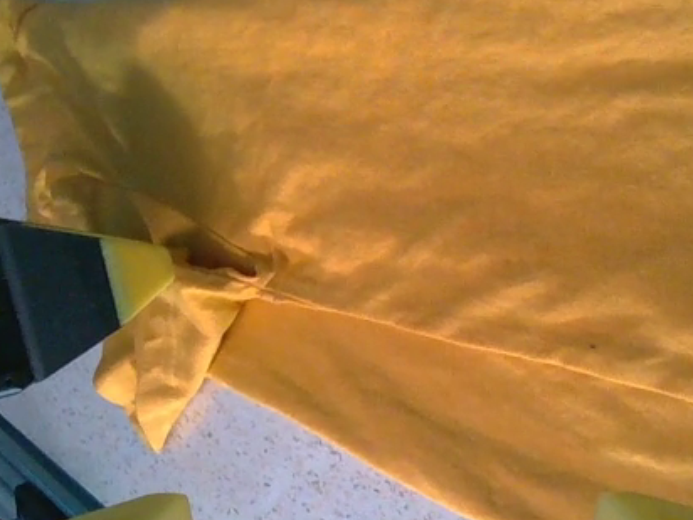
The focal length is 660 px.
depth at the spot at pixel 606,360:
20.4 cm
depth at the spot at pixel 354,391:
27.4 cm
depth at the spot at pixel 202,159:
30.1 cm
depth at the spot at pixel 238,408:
34.5 cm
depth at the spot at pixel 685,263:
18.5 cm
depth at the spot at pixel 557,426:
22.3 cm
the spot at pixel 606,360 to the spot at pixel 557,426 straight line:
3.3 cm
